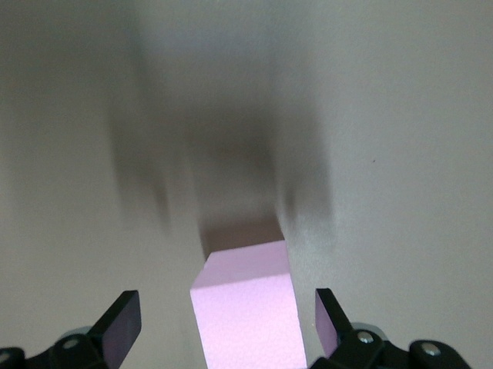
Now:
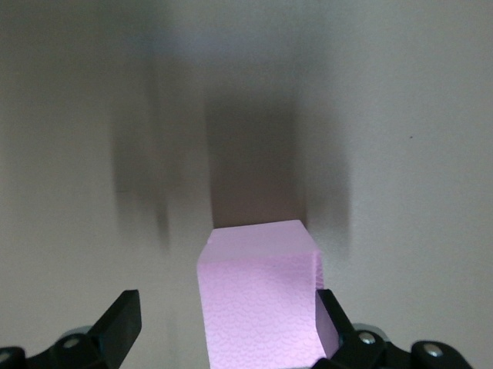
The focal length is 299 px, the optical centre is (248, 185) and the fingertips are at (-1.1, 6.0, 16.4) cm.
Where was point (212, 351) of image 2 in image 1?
[209, 360]
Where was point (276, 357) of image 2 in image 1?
[262, 363]
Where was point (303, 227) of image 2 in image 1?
[282, 249]
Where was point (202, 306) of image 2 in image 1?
[198, 323]
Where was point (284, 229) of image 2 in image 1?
[267, 252]
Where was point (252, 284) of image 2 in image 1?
[236, 304]
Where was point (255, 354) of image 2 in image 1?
[244, 361]
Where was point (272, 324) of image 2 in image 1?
[256, 335]
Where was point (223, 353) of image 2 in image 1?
[218, 361]
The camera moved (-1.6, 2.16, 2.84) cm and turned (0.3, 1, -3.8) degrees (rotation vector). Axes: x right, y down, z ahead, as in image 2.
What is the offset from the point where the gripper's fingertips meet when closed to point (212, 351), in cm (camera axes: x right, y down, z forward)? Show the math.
Match in image 1: (209, 360)
Lens distortion: small
Corrected for the turn = (209, 360) rotated by (-0.3, -1, 3.8) degrees = (192, 359)
Parallax in x = 192 - 212 = -20 px
Pixels from centre = 192 - 248 = -56 px
Depth = (focal length * move right - pixels from centre * move ahead) / parallax = (299 * (-1.6) - (-56) * 2.84) / (-20) = (-478.4 - (-159.04)) / (-20) = -319.36 / (-20) = 16.0 cm
Right of the camera = (x - centre x) * depth / focal length = (212 - 248) * 16.0 / 299 = -1.9 cm
Down from the camera = (y - centre y) * depth / focal length = (351 - 185) * 16.0 / 299 = 8.9 cm
Offset = (right, down, depth) - fingertips = (-1.9, 8.9, 16.0) - (-1.1, 6.0, 16.4) = (-0.8, 2.9, -0.4) cm
Between the fingers? no
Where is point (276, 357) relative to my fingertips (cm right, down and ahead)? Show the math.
Match in image 1: (262, 363)
Lens distortion: small
Corrected for the turn = (262, 363) rotated by (-0.3, -1, 3.8) degrees = (245, 365)
Parallax in x = 245 - 276 = -31 px
Pixels from centre = 245 - 248 = -3 px
Depth = (focal length * move right - pixels from centre * move ahead) / parallax = (299 * (-1.6) - (-3) * 2.84) / (-31) = (-478.4 - (-8.52)) / (-31) = -469.88 / (-31) = 15.2 cm
Right of the camera = (x - centre x) * depth / focal length = (276 - 248) * 15.2 / 299 = 1.4 cm
Down from the camera = (y - centre y) * depth / focal length = (357 - 185) * 15.2 / 299 = 8.7 cm
Offset = (right, down, depth) - fingertips = (1.4, 8.7, 15.2) - (-1.1, 6.0, 16.4) = (2.5, 2.7, -1.2) cm
Between the fingers? no
